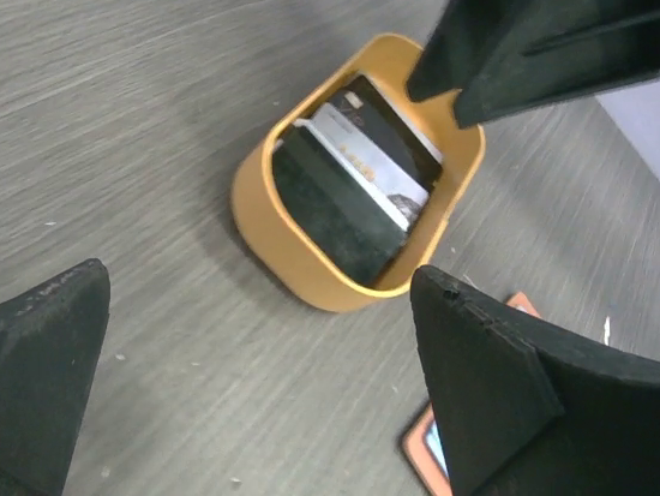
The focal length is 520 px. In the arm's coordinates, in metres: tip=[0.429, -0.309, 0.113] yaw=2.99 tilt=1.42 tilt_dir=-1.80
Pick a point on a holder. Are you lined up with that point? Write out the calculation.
Holder: pixel (291, 255)
Spot straight below the gripper: (156, 350)
Offset right in the picture ≈ 0.049 m
Offset up in the picture ≈ 0.043 m
Picture right, in the arm's axes = (cos(yaw), sin(yaw)) = (cos(2.99), sin(2.99)) = (-0.989, 0.151)
Picture up, in the arm's axes = (-sin(yaw), cos(yaw)) = (-0.151, -0.989)
Move = offset right × picture right + offset up × picture up = 0.049 × (-0.989, 0.151) + 0.043 × (-0.151, -0.989) = (-0.055, -0.035) m
Target = tip + move = (0.429, -0.309) + (-0.055, -0.035) = (0.374, -0.344) m
Length of the move = √((-0.055)² + (-0.035)²) = 0.065 m
Lined up (within 0.02 m)? 0.065 ≥ 0.02, so no
